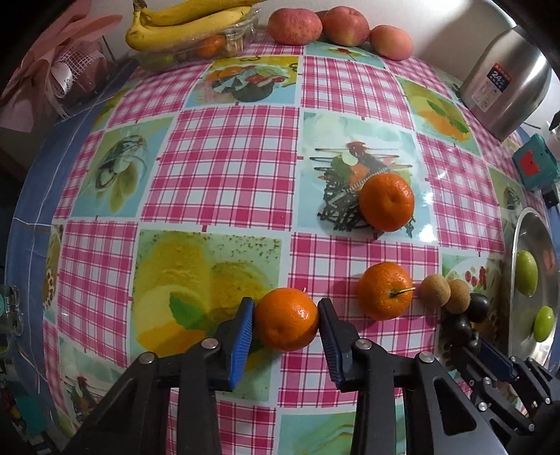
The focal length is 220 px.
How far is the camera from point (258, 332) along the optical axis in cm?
10.6

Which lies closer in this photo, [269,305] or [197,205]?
[269,305]

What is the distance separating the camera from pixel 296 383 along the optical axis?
123 mm

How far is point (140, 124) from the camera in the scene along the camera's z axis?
0.171m

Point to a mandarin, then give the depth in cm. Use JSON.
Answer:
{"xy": [286, 319], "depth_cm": 10.0}

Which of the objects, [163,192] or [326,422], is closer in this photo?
[326,422]

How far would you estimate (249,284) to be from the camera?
0.452 ft

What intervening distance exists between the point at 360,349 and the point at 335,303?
0.066 meters

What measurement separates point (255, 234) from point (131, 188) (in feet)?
0.413

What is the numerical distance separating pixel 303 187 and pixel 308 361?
0.122m

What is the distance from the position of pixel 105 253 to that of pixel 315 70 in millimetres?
292

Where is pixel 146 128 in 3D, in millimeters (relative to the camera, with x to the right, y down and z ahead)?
(-146, -125, 169)

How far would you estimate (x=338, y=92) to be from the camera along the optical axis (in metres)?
0.178

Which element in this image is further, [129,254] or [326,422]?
[129,254]

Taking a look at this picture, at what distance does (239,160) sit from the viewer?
6.22 inches

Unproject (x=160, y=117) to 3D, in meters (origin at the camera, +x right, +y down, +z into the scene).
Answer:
(-0.131, -0.137, 0.171)

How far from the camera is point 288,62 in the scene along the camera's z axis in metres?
0.191

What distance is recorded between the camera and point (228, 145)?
0.162 metres
